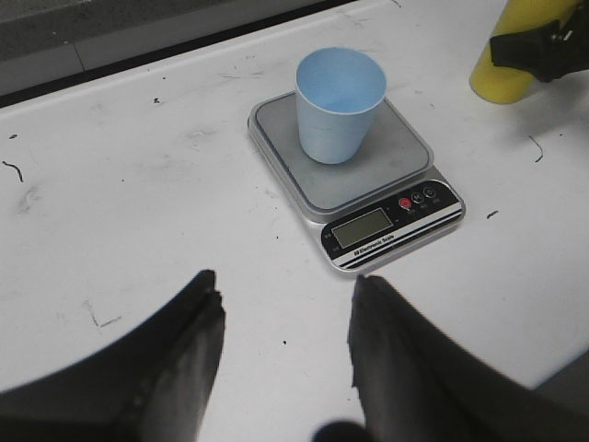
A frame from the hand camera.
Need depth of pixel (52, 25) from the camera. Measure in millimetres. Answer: The depth of pixel (52, 25) is 443 mm.
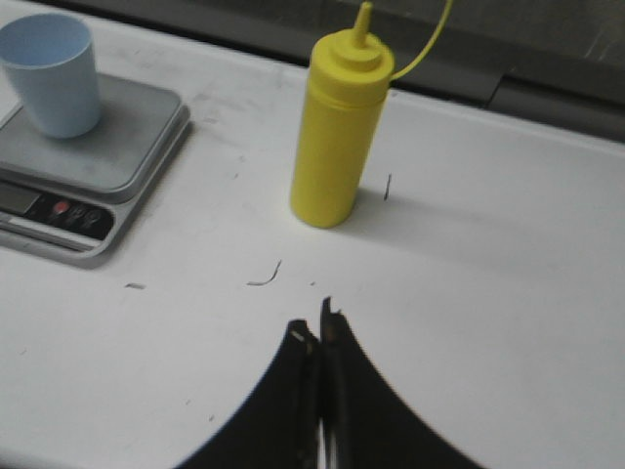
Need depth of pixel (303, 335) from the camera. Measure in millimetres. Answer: The depth of pixel (303, 335) is 101 mm.
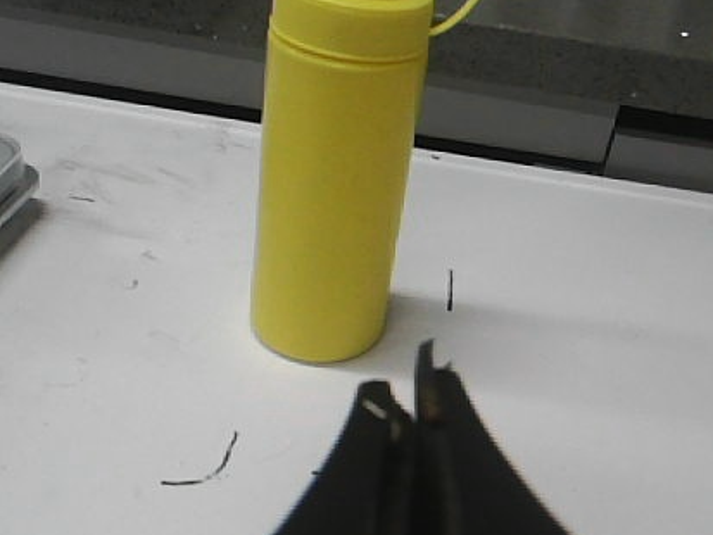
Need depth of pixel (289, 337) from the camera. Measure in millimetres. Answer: The depth of pixel (289, 337) is 373 mm.
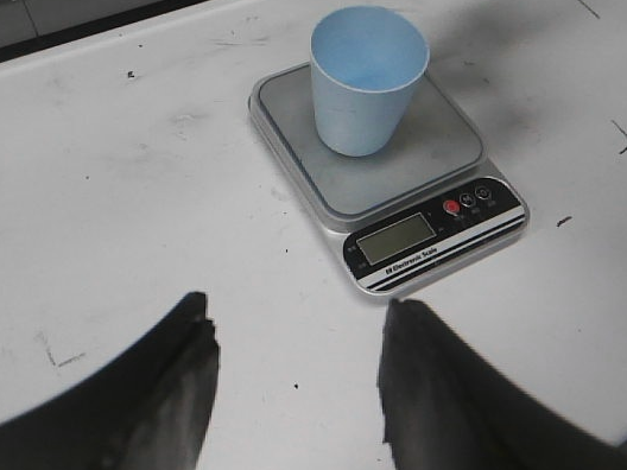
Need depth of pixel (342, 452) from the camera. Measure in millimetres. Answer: The depth of pixel (342, 452) is 358 mm.
